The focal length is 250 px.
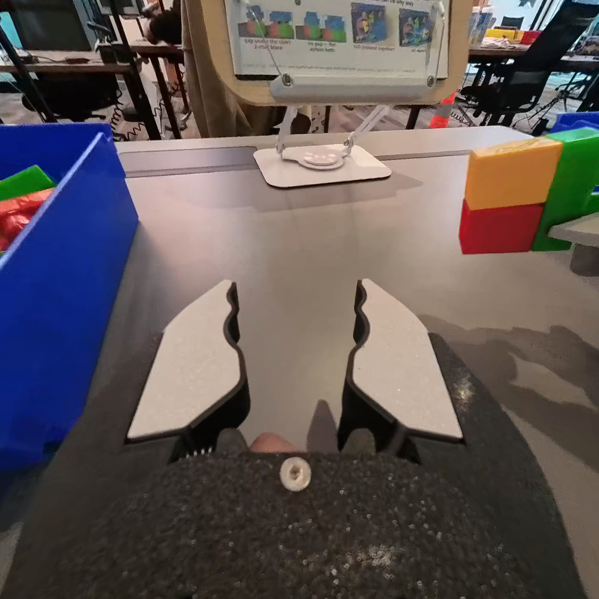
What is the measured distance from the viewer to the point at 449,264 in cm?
28.6

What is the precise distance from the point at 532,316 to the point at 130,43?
2510 millimetres

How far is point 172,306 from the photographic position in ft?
0.762

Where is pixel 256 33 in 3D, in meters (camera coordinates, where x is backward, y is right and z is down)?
(-0.276, -0.047, -0.292)

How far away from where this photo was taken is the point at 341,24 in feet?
0.959

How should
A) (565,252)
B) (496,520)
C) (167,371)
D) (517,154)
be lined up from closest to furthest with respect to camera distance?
(496,520)
(167,371)
(517,154)
(565,252)

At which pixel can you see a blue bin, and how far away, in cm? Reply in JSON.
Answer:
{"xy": [65, 259], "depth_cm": 16.0}

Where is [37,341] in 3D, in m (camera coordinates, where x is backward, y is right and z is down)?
(-0.132, -0.138, 0.022)

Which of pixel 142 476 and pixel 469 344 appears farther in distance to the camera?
pixel 469 344

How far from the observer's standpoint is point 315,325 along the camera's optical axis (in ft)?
0.733

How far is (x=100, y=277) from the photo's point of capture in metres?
0.207

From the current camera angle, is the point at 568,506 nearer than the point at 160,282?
Yes

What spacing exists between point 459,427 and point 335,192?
0.391 meters

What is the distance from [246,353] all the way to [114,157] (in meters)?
0.250

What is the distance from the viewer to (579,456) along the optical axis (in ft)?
0.529

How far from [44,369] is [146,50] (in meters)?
2.286

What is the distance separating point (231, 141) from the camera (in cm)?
53.8

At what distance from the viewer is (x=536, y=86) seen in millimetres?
2203
